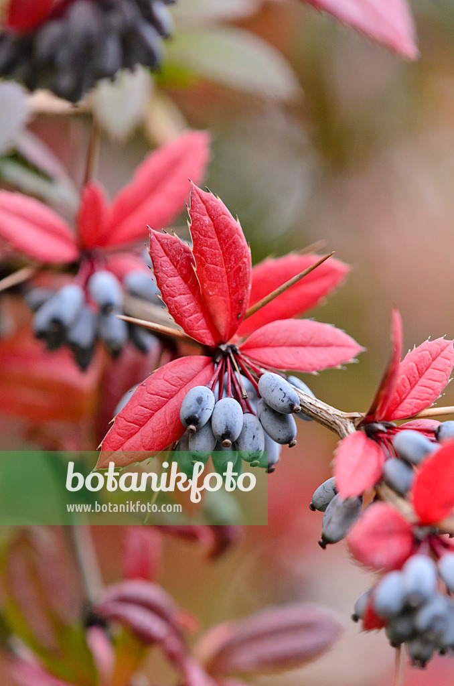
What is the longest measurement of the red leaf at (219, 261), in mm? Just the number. 22
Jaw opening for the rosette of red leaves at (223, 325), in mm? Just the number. 42
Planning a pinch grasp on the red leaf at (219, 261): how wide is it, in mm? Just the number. 8
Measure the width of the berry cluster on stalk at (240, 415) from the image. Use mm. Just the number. 21
